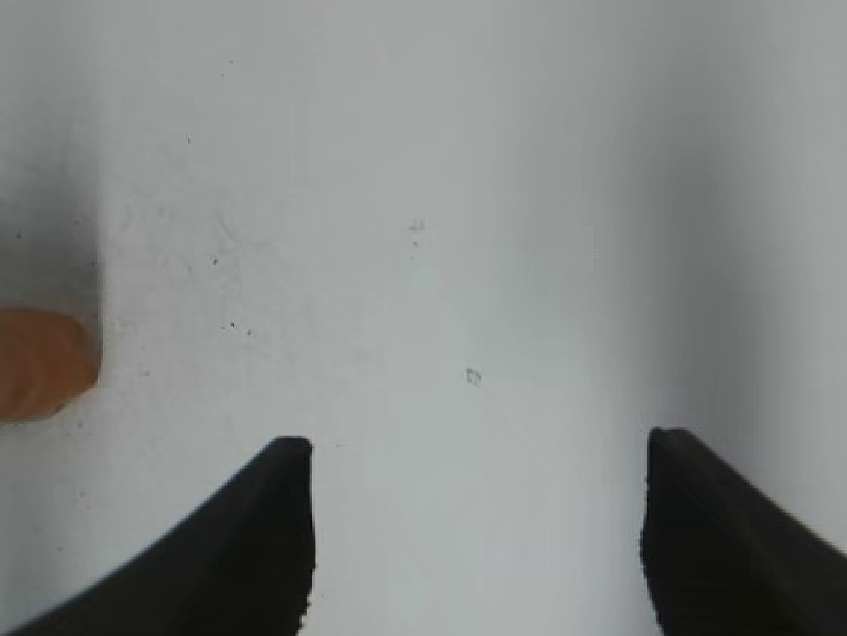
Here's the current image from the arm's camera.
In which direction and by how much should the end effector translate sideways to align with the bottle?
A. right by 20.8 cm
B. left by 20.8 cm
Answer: B.
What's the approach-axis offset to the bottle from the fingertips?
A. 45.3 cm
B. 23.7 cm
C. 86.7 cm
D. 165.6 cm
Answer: B.
